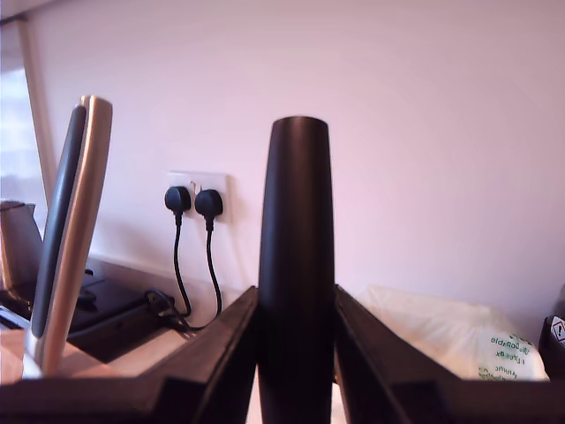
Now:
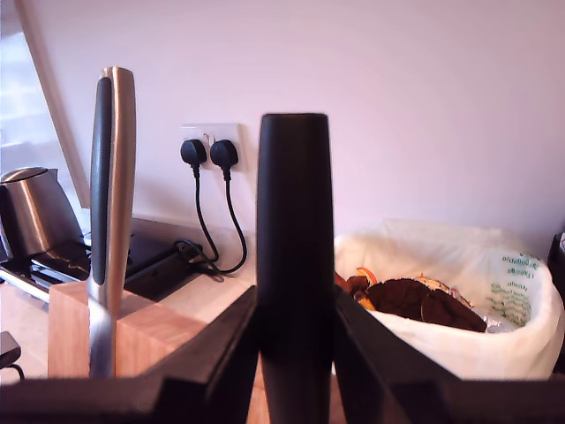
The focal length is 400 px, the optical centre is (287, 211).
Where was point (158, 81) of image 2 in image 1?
[151, 127]
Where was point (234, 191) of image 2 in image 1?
[215, 242]
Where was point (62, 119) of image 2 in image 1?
[49, 156]
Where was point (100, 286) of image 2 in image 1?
[37, 339]
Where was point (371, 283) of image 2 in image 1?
hidden
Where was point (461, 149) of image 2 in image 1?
[450, 221]
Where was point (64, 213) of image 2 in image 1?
[34, 251]
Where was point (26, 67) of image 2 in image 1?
[22, 103]
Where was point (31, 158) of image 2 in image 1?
[14, 192]
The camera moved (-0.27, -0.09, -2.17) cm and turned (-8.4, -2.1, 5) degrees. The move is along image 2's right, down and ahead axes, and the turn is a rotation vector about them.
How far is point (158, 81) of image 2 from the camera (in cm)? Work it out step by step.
In image 1: (151, 127)
Lens distortion: small
With the camera's turn undone = (151, 127) rotated by (8.4, 2.1, -5) degrees = (152, 77)
Disparity in x = 152 - 158 = -6 px, too small to triangulate
Depth ≈ 75.0 cm
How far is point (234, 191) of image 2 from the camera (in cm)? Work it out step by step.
In image 1: (215, 242)
Lens distortion: small
With the camera's turn undone = (215, 242) rotated by (8.4, 2.1, -5) degrees = (231, 189)
Disparity in x = 231 - 234 = -3 px, too small to triangulate
Depth ≈ 74.2 cm
